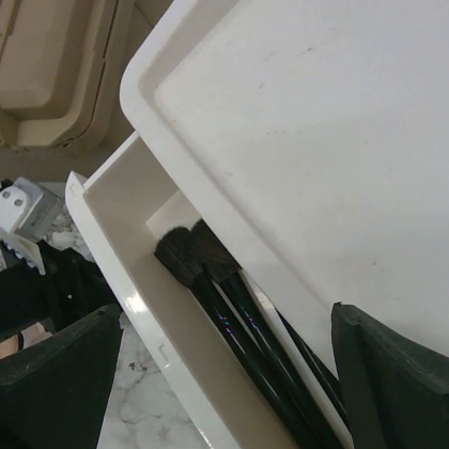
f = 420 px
### Does the tan case at (x=20, y=98) lie closer than 16 cm to the tips of the claw? Yes or no?
no

